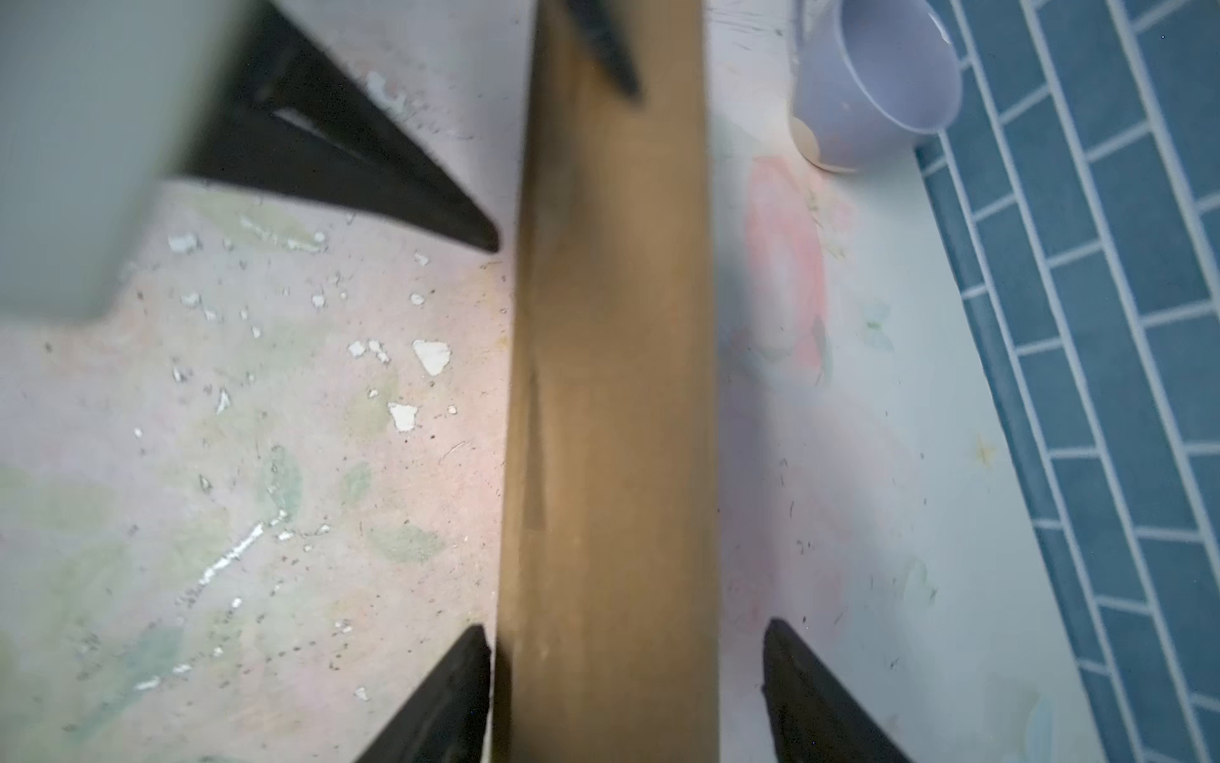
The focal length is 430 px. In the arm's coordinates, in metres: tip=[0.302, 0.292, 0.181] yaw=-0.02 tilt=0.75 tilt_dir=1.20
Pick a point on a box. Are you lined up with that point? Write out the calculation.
Box: at (607, 396)
Spot straight below the gripper: (615, 646)
Gap right in the picture ≈ -0.003 m
Gap up in the picture ≈ 0.050 m
Picture right, in the arm's axes = (cos(yaw), sin(yaw)) = (cos(-0.02), sin(-0.02)) = (1.000, -0.020)
Picture up, in the arm's axes = (-sin(yaw), cos(yaw)) = (0.020, 1.000)
Move = gap right * picture right + gap up * picture up = -0.003 * (1.000, -0.020) + 0.050 * (0.020, 1.000) = (-0.002, 0.050) m
New position = tip + move = (0.302, 0.292) + (-0.002, 0.050) = (0.300, 0.342) m
Distance to move = sqrt((-0.002)^2 + 0.050^2) = 0.050 m
Lined up (within 0.02 m)? 0.050 >= 0.02, so no
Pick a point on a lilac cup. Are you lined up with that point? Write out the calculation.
Lilac cup: at (877, 72)
Spot straight below the gripper: (615, 646)
Gap right in the picture ≈ 0.255 m
Gap up in the picture ≈ 0.344 m
Picture right, in the arm's axes = (cos(yaw), sin(yaw)) = (cos(-0.02), sin(-0.02)) = (1.000, -0.020)
Picture up, in the arm's axes = (-sin(yaw), cos(yaw)) = (0.020, 1.000)
Move = gap right * picture right + gap up * picture up = 0.255 * (1.000, -0.020) + 0.344 * (0.020, 1.000) = (0.262, 0.339) m
New position = tip + move = (0.302, 0.292) + (0.262, 0.339) = (0.564, 0.631) m
Distance to move = sqrt(0.262^2 + 0.339^2) = 0.428 m
Lined up (within 0.02 m)? 0.428 >= 0.02, so no
